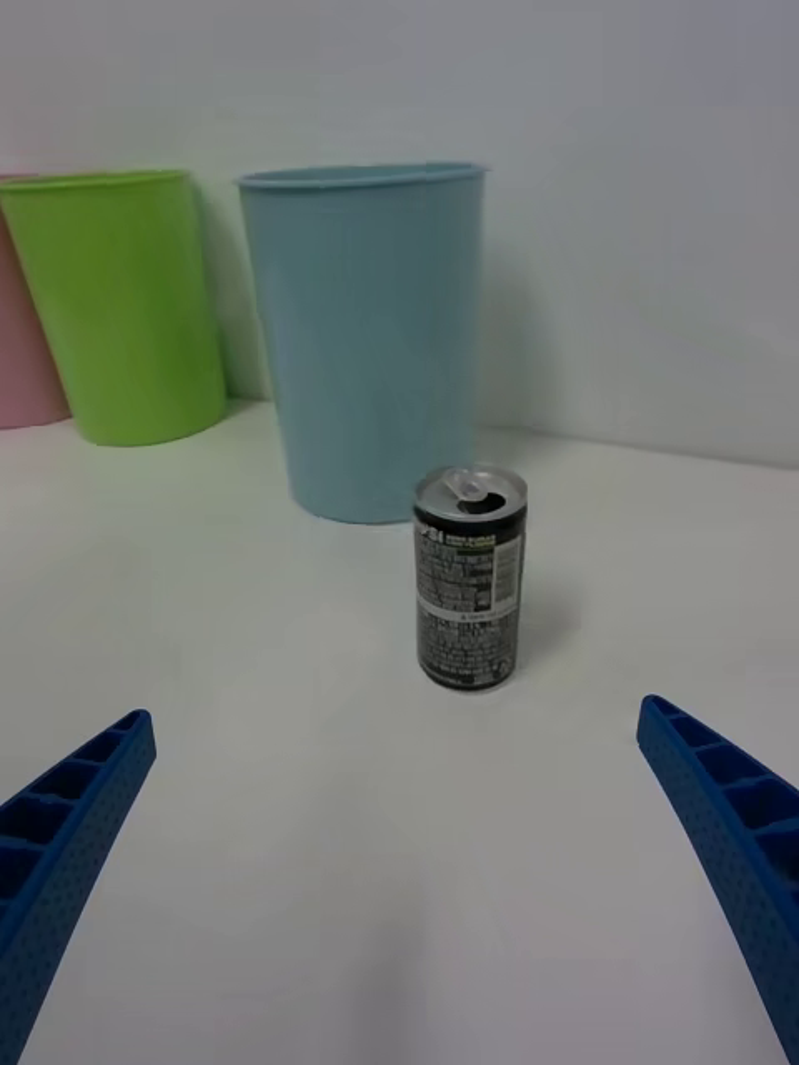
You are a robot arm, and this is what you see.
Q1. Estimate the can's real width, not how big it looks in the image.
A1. 1.9 inches

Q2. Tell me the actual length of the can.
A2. 4.3 inches

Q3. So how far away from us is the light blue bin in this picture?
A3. 15.8 inches

